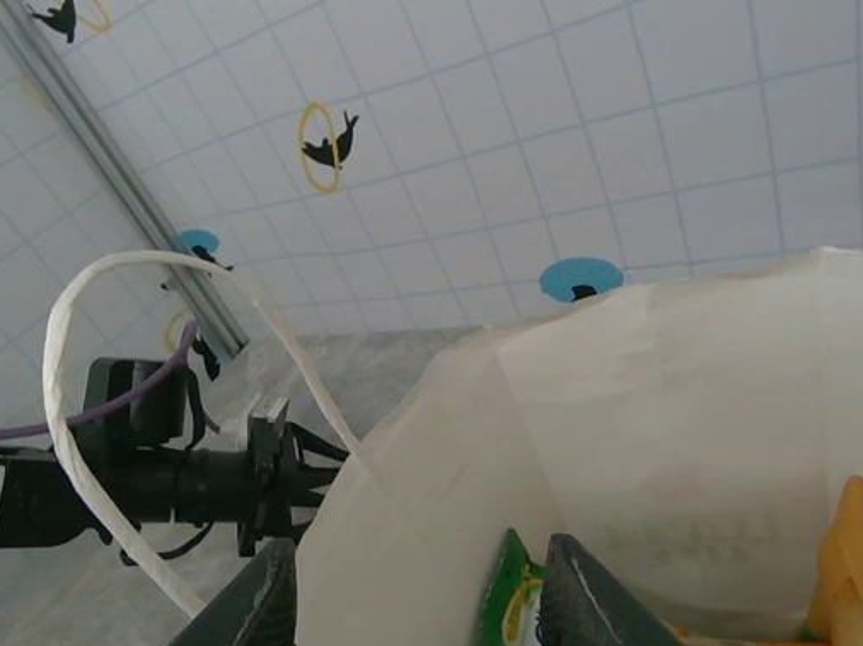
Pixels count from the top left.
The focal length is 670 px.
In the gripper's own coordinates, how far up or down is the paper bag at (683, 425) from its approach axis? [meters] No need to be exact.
0.08 meters down
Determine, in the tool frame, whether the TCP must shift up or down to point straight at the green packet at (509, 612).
Down
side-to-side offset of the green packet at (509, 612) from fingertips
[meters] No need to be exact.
0.04 meters to the right
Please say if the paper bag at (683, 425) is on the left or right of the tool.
Right
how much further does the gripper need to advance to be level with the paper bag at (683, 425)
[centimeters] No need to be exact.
Approximately 15 centimeters
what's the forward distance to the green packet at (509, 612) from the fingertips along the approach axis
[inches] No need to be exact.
Approximately 5 inches
